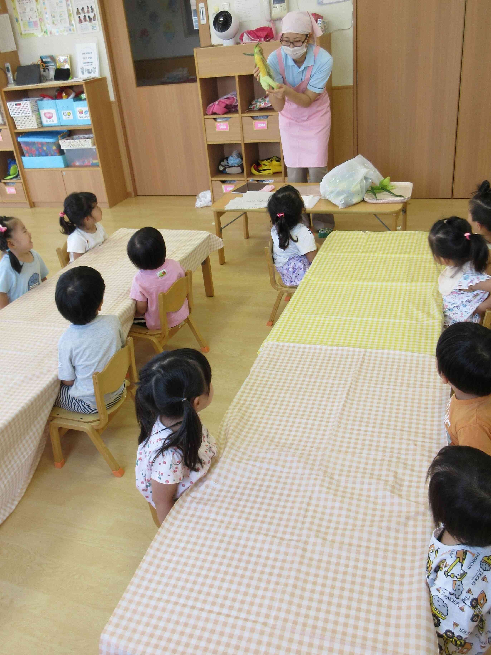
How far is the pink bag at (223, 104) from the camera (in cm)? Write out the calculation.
Opposite edges: (206, 109), (237, 102)
Real span ≈ 28.7 cm
Apparent span = sqrt((237 - 206)^2 + (109 - 102)^2) = 32 px
Focal length ≈ 540 px
Distance from the camera = focal length * real span / apparent span = 540 * 28.7 / 32 = 484.3 cm
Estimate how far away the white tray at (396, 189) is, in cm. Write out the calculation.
Opposite edges: (365, 194), (411, 194)
Real span ≈ 30.4 cm
Apparent span = 411 - 365 = 46 px
Distance from the camera = focal length * real span / apparent span = 540 * 30.4 / 46 = 356.9 cm
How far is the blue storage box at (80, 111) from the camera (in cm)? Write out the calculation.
Opposite edges: (79, 100), (84, 125)
Real span ≈ 24.5 cm
Apparent span = sqrt((84 - 79)^2 + (125 - 100)^2) = 25 px
Distance from the camera = focal length * real span / apparent span = 540 * 24.5 / 25 = 529.2 cm
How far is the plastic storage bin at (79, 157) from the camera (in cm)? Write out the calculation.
Opposite edges: (66, 159), (97, 156)
Real span ≈ 33.1 cm
Apparent span = sqrt((97 - 66)^2 + (159 - 156)^2) = 31 px
Distance from the camera = focal length * real span / apparent span = 540 * 33.1 / 31 = 576.6 cm
